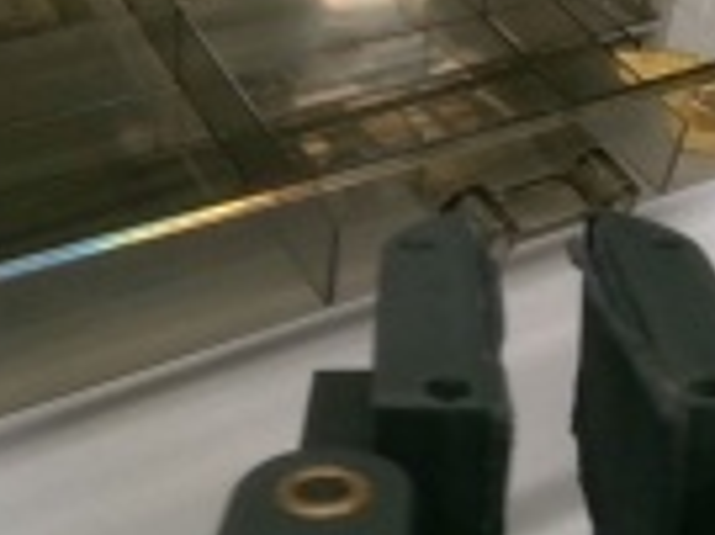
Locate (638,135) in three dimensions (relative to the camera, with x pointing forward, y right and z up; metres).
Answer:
(0.202, 0.050, 0.024)

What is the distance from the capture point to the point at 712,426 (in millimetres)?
76

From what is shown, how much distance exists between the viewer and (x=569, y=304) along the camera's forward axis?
28.8 cm

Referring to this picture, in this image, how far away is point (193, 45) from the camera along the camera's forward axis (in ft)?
0.79

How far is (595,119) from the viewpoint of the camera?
193mm

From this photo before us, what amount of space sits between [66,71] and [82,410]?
0.07 m

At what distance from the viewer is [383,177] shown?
177mm

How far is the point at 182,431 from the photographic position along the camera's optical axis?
25.4 cm

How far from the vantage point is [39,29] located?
0.764 ft

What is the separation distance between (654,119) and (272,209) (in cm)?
7.5

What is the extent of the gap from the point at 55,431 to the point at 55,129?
0.07 metres

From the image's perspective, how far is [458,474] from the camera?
78 millimetres

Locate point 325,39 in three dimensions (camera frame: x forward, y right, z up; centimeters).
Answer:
(26.7, -0.7, 5.3)

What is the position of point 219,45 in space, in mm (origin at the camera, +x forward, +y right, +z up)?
(254, -30, 49)

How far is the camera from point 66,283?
160 mm
